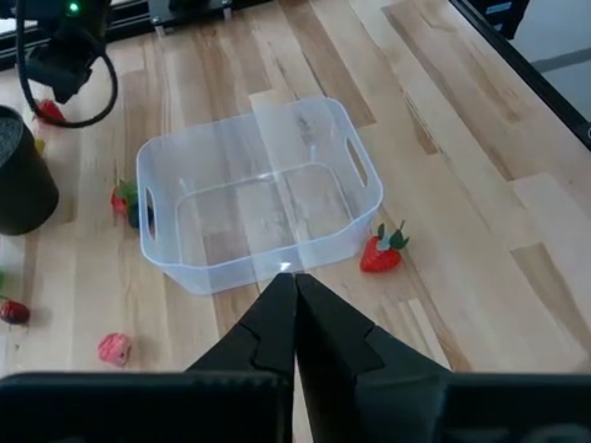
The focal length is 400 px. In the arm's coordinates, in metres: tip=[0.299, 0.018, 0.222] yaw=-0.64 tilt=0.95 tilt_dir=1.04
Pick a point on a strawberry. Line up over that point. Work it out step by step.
Strawberry: pixel (382, 257)
Spot straight below the gripper: (323, 420)
Error right in the image ≈ 0.060 m
Error up in the image ≈ 0.125 m
Image right, in the arm's axes = (cos(yaw), sin(yaw)) = (cos(-0.64), sin(-0.64)) = (0.802, -0.597)
Image up, in the arm's axes = (-sin(yaw), cos(yaw)) = (0.597, 0.802)
Move = error right · image right + error up · image up = 0.060 · (0.802, -0.597) + 0.125 · (0.597, 0.802) = (0.123, 0.064) m
Goal = tip + move = (0.299, 0.018) + (0.123, 0.064) = (0.422, 0.082) m
Distance to move = √(0.123² + 0.064²) = 0.139 m
Lined up to begin with (within 0.02 m)? 0.139 ≥ 0.02, so no
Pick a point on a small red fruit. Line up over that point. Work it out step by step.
Small red fruit: pixel (16, 314)
Spot straight below the gripper: (323, 420)
Error right in the image ≈ -0.272 m
Error up in the image ≈ 0.089 m
Image right, in the arm's axes = (cos(yaw), sin(yaw)) = (cos(-0.64), sin(-0.64)) = (0.802, -0.597)
Image up, in the arm's axes = (-sin(yaw), cos(yaw)) = (0.597, 0.802)
Move = error right · image right + error up · image up = -0.272 · (0.802, -0.597) + 0.089 · (0.597, 0.802) = (-0.165, 0.234) m
Goal = tip + move = (0.299, 0.018) + (-0.165, 0.234) = (0.134, 0.252) m
Distance to move = √((-0.165)² + 0.234²) = 0.286 m
Lined up to begin with (within 0.02 m)? 0.286 ≥ 0.02, so no
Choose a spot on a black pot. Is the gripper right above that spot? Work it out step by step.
Black pot: pixel (10, 202)
Spot straight below the gripper: (323, 420)
Error right in the image ≈ -0.285 m
Error up in the image ≈ 0.188 m
Image right, in the arm's axes = (cos(yaw), sin(yaw)) = (cos(-0.64), sin(-0.64)) = (0.802, -0.597)
Image up, in the arm's axes = (-sin(yaw), cos(yaw)) = (0.597, 0.802)
Move = error right · image right + error up · image up = -0.285 · (0.802, -0.597) + 0.188 · (0.597, 0.802) = (-0.116, 0.321) m
Goal = tip + move = (0.299, 0.018) + (-0.116, 0.321) = (0.183, 0.339) m
Distance to move = √((-0.116)² + 0.321²) = 0.341 m
Lined up (within 0.02 m)? 0.341 ≥ 0.02, so no
